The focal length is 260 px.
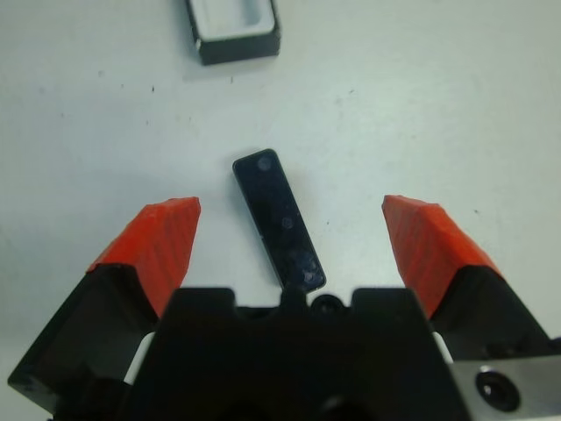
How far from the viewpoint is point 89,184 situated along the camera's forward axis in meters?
0.158

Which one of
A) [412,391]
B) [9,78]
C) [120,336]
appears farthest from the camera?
[9,78]

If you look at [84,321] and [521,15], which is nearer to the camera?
[84,321]

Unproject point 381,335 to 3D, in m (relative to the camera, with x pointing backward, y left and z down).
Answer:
(-0.051, -0.018, 0.021)

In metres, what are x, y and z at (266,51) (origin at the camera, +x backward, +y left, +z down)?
(-0.158, 0.013, -0.106)

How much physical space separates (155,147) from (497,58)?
0.242 m

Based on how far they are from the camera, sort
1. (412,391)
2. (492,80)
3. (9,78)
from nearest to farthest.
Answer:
(412,391) < (9,78) < (492,80)

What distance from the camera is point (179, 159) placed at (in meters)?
0.163

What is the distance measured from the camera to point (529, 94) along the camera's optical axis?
7.28 inches

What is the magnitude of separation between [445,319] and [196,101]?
171 millimetres

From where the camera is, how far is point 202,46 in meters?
0.143

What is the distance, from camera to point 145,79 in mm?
159

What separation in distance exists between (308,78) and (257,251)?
0.383 ft

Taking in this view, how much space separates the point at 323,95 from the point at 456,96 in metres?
0.093

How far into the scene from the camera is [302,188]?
0.562ft

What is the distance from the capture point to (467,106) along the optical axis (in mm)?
180

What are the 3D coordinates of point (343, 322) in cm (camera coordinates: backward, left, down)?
(-5.4, -1.1, 1.9)

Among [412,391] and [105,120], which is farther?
[105,120]

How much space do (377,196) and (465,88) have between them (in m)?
0.098

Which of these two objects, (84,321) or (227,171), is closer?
(84,321)

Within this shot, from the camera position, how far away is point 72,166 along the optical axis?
157 mm

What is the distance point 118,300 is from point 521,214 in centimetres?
24.7

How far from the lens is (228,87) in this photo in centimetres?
16.4
